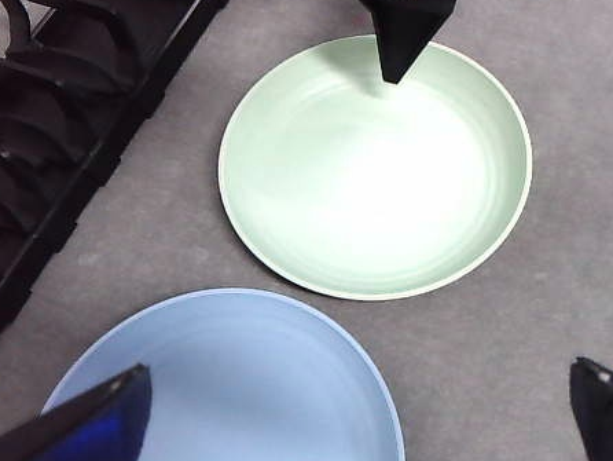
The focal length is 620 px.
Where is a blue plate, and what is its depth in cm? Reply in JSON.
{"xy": [241, 446], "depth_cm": 34.4}
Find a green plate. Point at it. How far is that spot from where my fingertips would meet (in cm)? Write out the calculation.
Where the fingertips would meet: at (362, 381), depth ≈ 13.3 cm
Green plate: at (371, 179), depth ≈ 41.8 cm
Ahead = object depth - fingertip depth = 41.8 - 13.3 = 28.5 cm
Right of the fingertips ≈ 0.6 cm
Down from the fingertips ≈ -7.8 cm
Total distance = √(ahead² + right² + down²) = √(28.5² + 0.6² + (-7.8)²) = 29.6 cm
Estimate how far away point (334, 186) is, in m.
0.416
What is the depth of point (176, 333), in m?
0.366
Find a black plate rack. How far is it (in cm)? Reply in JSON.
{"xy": [35, 132], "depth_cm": 42.0}
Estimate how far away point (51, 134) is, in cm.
41.5
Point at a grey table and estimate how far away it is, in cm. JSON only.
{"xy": [598, 132], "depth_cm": 42.3}
